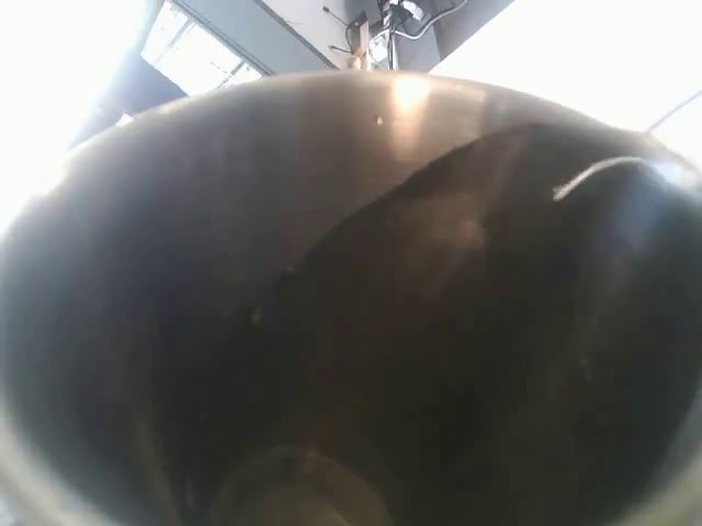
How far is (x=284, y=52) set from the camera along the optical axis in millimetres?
1901

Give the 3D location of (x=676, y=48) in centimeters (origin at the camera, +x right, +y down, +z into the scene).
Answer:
(20.0, -11.7, 33.5)

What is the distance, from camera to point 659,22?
0.353 metres

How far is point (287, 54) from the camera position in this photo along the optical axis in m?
1.907

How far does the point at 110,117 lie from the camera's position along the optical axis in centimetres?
123.3

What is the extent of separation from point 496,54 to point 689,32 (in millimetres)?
165

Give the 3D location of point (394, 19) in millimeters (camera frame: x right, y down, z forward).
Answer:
(158, -778, 1922)

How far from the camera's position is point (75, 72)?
1916 millimetres

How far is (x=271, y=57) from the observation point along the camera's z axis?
1905 mm

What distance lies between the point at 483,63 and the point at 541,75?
0.077 m

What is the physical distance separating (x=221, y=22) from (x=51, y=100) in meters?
0.663

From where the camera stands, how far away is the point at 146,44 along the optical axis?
166.8 cm

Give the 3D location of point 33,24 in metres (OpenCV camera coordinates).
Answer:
(-1.051, -0.712, 1.812)

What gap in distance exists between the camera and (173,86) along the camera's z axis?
1.429 metres

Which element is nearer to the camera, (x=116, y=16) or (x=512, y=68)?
(x=512, y=68)

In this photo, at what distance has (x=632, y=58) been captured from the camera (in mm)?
357

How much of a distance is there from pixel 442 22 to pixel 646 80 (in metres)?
1.556

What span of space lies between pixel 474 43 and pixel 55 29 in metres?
1.819
